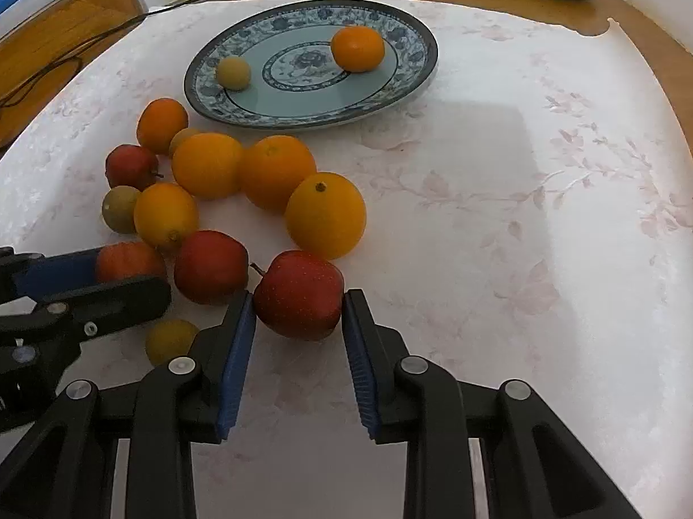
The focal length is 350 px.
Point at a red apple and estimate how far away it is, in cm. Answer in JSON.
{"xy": [298, 299], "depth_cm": 10.7}
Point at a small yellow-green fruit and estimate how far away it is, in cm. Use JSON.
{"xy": [235, 74], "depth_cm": 21.5}
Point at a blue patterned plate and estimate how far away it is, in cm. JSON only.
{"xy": [298, 89], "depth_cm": 21.5}
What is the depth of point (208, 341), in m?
0.09
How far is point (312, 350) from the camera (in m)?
0.13
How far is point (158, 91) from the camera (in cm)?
25.9
